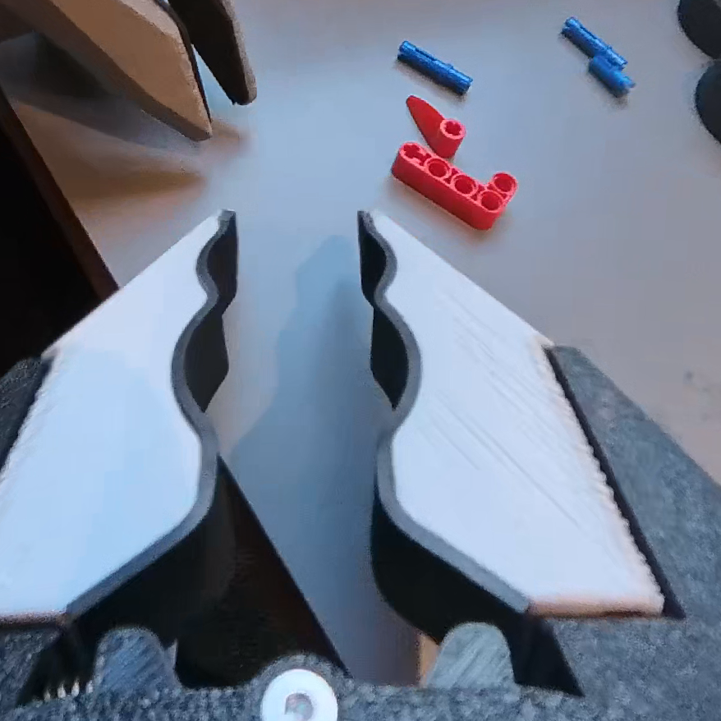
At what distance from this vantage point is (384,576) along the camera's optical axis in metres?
0.081

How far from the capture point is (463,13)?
0.686 feet

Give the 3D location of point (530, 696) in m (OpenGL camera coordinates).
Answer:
(0.013, -0.026, -0.057)

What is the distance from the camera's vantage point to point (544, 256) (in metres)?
0.176

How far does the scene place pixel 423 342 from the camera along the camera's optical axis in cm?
9.9

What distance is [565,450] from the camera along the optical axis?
0.277 feet

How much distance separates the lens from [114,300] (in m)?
0.102

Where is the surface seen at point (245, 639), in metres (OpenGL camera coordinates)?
(-0.023, -0.053, -0.134)

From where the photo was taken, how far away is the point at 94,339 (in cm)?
9.4

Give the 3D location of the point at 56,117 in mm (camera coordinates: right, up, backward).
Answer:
(-79, 64, -158)

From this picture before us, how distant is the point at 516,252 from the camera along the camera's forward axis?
175 millimetres

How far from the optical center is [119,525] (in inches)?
2.79
